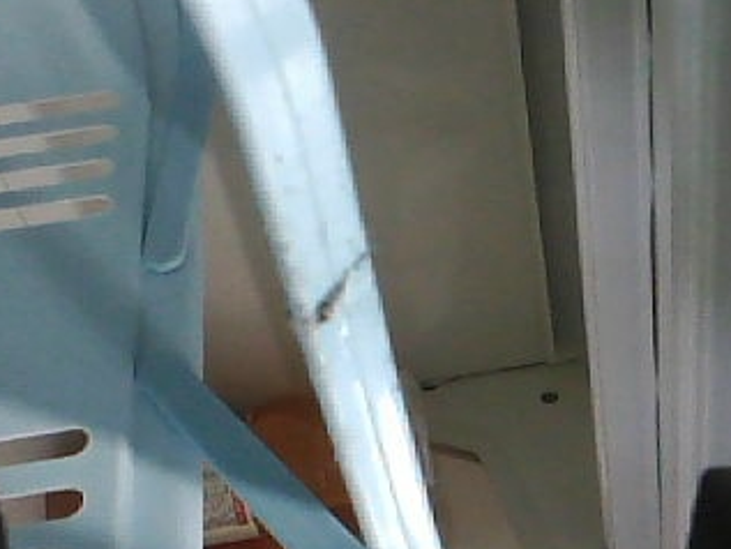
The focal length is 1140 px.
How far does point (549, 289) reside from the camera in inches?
25.77

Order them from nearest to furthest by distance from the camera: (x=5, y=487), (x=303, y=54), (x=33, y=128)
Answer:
(x=303, y=54) < (x=5, y=487) < (x=33, y=128)

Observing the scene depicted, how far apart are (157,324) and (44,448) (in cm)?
4.4

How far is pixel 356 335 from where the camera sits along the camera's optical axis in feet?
0.510

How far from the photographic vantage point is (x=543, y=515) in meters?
0.537

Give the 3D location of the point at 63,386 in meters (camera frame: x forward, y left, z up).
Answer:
(0.293, 0.078, -0.029)

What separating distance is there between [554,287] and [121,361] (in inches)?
14.97

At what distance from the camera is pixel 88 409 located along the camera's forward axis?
28.6cm

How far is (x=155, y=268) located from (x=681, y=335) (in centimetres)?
19.5

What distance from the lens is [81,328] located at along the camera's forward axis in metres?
0.308

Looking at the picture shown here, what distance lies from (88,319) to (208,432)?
5.7cm

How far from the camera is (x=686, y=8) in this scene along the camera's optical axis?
0.138 meters

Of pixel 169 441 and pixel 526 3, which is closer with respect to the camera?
pixel 169 441

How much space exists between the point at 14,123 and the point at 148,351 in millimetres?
125

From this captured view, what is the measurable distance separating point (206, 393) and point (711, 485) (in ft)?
0.625

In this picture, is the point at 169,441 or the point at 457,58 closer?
the point at 169,441

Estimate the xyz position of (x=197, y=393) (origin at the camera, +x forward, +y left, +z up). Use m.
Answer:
(0.291, 0.043, -0.031)

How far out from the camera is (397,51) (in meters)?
0.550

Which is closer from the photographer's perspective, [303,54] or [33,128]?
[303,54]

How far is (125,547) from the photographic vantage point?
26.0cm

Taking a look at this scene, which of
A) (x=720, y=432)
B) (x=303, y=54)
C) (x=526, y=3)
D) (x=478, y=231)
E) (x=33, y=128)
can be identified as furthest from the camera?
(x=478, y=231)

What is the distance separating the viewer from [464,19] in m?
0.544

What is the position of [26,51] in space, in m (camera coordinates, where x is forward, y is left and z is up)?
(0.390, 0.116, 0.076)
